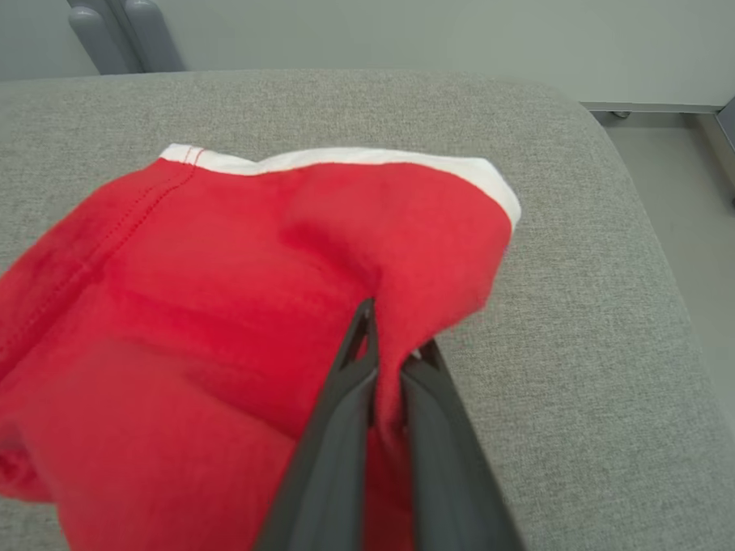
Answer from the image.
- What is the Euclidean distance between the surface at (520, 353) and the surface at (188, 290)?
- 0.134 metres
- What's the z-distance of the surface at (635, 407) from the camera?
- 0.162 metres
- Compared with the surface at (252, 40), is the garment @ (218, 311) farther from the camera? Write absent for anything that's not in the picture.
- no
